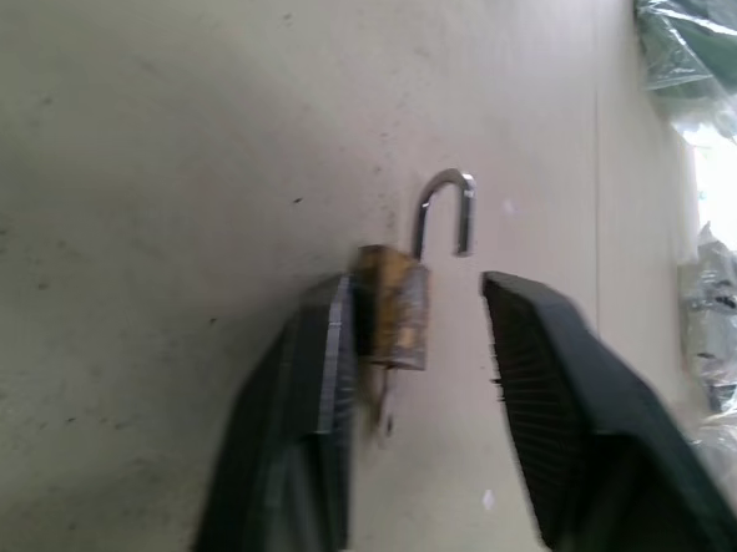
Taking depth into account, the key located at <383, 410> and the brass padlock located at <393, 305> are three centimetres apart.
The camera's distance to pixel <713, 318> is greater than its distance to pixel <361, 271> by twenty-eight centimetres.
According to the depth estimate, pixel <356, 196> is eleven centimetres from the camera.
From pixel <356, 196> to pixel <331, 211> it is one centimetre.
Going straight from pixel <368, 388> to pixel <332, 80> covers seven centimetres.
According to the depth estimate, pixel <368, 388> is eleven centimetres from the camera.
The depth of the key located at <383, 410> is eleven centimetres.
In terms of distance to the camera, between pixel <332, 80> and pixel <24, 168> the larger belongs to pixel <332, 80>.
